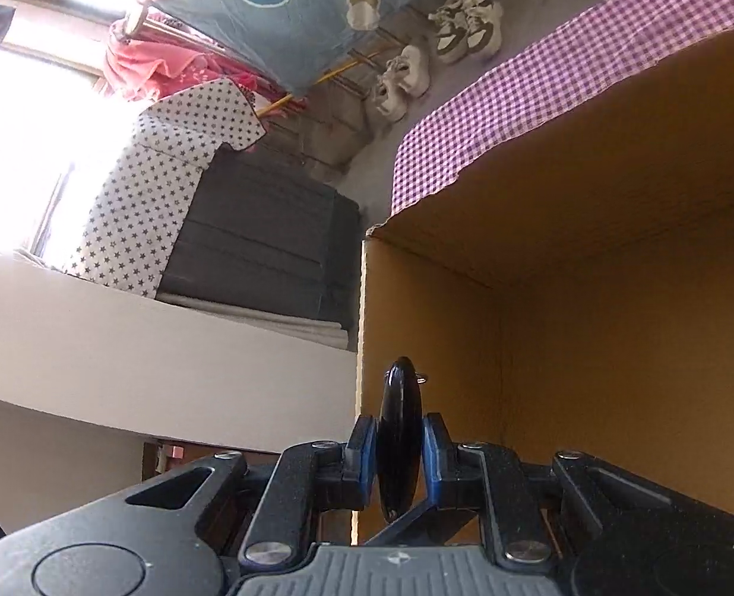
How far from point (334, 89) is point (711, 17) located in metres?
1.578

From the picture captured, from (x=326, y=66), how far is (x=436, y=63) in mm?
408

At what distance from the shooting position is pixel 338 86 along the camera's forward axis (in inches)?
62.01

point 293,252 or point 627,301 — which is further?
point 293,252

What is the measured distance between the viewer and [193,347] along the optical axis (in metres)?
0.873

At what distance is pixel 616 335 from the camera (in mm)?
205

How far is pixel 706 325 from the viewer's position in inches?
6.46

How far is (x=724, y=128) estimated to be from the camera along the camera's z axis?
11.8 centimetres

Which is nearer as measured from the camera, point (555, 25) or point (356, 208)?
point (555, 25)

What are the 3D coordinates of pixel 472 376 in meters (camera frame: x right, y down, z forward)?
(0.059, 0.044, 0.244)

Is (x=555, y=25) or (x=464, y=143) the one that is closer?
(x=464, y=143)

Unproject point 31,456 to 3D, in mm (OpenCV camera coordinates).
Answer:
(-1033, 457, 997)

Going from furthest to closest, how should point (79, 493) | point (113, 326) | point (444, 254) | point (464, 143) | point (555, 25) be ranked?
point (79, 493) → point (555, 25) → point (113, 326) → point (464, 143) → point (444, 254)

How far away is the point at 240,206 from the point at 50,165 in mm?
972

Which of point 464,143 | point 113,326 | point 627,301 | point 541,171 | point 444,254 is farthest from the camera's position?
point 113,326

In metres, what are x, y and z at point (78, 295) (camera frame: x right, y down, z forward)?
(-0.576, -0.012, 0.748)

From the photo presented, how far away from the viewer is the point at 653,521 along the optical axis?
0.053 meters

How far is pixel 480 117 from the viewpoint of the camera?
1.160ft

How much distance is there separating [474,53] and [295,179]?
2.034 ft

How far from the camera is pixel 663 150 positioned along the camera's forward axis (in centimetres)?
13.9

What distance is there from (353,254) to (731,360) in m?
1.176

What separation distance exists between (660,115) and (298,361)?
0.953 m

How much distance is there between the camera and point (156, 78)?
135.5 cm
